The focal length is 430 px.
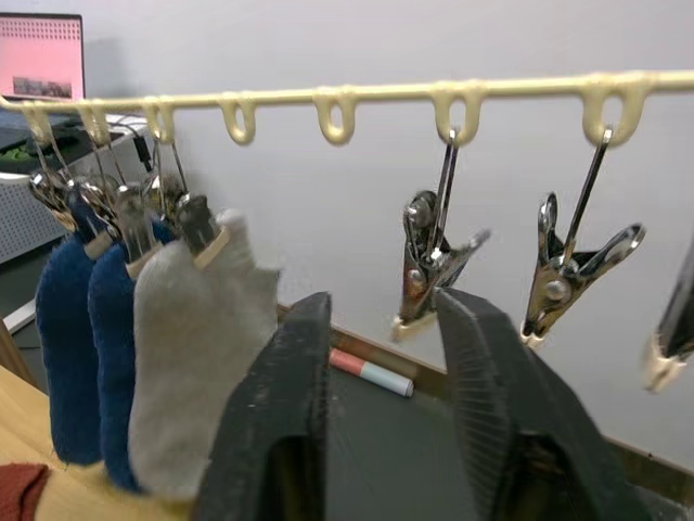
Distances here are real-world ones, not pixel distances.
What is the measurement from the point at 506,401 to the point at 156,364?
18.5 centimetres

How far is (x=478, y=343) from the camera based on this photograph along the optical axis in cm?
7.6

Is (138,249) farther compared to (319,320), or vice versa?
(138,249)

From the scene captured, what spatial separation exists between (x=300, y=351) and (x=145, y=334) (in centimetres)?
15.0

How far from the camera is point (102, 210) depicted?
0.207 metres

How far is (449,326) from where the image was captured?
9.4cm

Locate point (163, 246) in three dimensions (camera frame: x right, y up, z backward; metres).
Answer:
(-0.087, 0.005, -0.200)

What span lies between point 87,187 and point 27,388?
0.874 ft

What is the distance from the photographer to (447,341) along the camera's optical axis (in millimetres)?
96

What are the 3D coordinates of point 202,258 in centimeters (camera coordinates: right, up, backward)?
(-6.7, -0.1, -19.8)

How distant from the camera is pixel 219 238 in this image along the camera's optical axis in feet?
0.649

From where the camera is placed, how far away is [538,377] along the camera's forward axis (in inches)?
2.69

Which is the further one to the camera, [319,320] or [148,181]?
[148,181]

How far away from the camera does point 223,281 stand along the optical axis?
8.34 inches

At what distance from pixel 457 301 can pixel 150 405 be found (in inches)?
7.12

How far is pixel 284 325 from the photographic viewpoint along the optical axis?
85 millimetres
